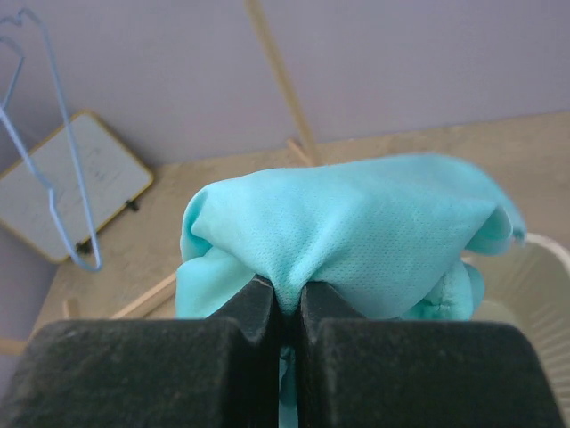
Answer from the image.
Query: Who's farther from the camera here, point x=52, y=224 or point x=354, y=21?
Result: point x=52, y=224
Query: What depth does the camera see point x=521, y=94 at? Roughly is fine.
Result: ~23 in
Query: What's the depth to point x=210, y=225? Roughly is fine.
Result: ~5 in
Query: point x=525, y=314 vs point x=220, y=207, which is further away
Result: point x=525, y=314
Query: is point x=471, y=75 further away than 50 in from cam
Result: no
